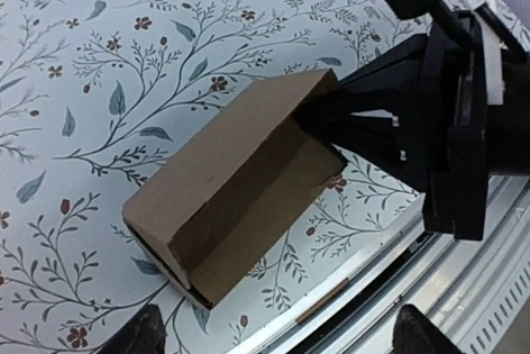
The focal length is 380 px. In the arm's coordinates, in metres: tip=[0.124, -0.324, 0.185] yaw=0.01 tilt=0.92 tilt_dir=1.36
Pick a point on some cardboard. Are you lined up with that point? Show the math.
Cardboard: at (208, 236)
Where the gripper would land if lowered vertically: (206, 312)
Error right in the picture ≈ -0.013 m
Error up in the picture ≈ 0.037 m
Picture right, in the arm's axes = (cos(yaw), sin(yaw)) = (cos(0.01), sin(0.01)) = (1.000, 0.010)
Picture up, in the arm's axes = (-sin(yaw), cos(yaw)) = (-0.010, 1.000)
Move = error right · picture right + error up · picture up = -0.013 · (1.000, 0.010) + 0.037 · (-0.010, 1.000) = (-0.013, 0.037) m
Target = tip + move = (0.124, -0.324) + (-0.013, 0.037) = (0.111, -0.287) m
Distance to move = √((-0.013)² + 0.037²) = 0.039 m
Lined up (within 0.02 m)? 0.039 ≥ 0.02, so no
